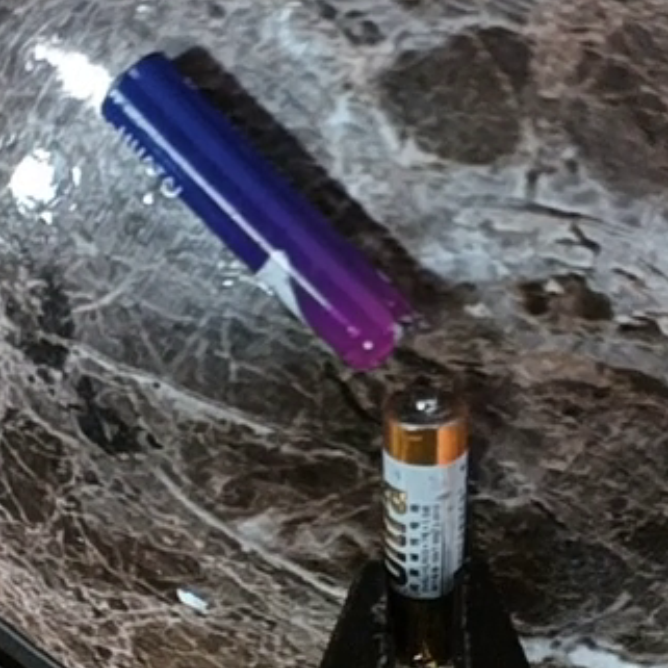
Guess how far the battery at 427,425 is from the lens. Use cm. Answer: 8.1 cm.
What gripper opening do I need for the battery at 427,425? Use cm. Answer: 1.0 cm.
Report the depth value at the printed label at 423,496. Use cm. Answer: 8.2 cm.
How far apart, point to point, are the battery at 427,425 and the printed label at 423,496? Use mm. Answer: 9 mm.
